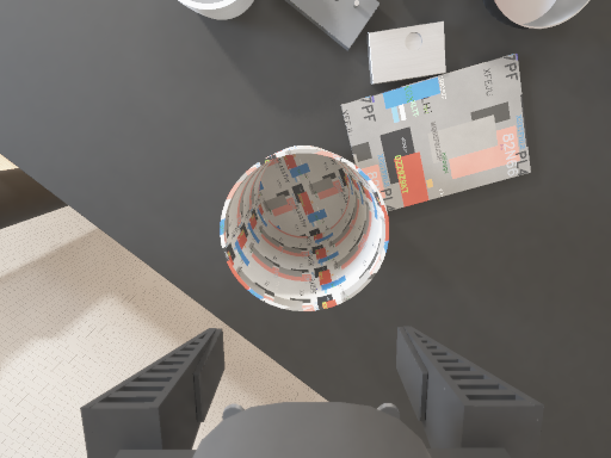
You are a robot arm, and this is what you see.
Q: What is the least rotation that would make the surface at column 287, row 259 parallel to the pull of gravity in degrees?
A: 2°
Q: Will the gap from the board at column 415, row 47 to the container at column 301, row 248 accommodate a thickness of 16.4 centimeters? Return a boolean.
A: False
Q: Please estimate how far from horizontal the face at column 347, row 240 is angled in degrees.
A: 88°
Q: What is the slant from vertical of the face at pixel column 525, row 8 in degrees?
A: 90°
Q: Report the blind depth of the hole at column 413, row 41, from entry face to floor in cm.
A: 0.4 centimeters
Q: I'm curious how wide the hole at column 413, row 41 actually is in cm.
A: 2.0 centimeters
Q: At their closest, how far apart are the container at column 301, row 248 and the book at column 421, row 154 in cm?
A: 1.2 centimeters
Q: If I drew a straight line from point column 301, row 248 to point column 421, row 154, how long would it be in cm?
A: 19.0 centimeters
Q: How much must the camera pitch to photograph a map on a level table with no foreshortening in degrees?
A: 16°
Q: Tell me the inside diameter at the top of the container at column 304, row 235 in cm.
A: 12.9 centimeters
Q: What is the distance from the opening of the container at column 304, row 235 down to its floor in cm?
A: 18.5 centimeters
